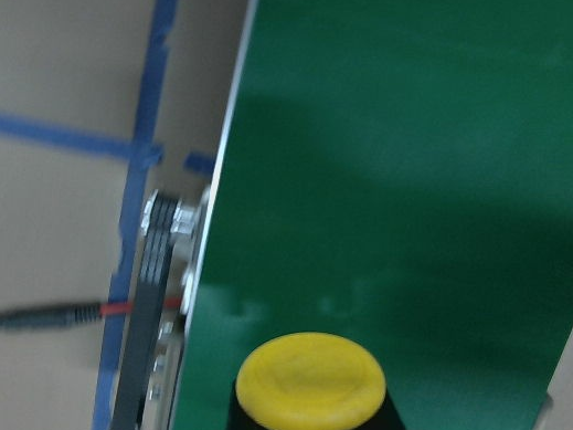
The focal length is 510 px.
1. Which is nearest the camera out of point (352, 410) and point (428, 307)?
Point (352, 410)
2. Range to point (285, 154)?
7.1 in
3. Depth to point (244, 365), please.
5.7 in
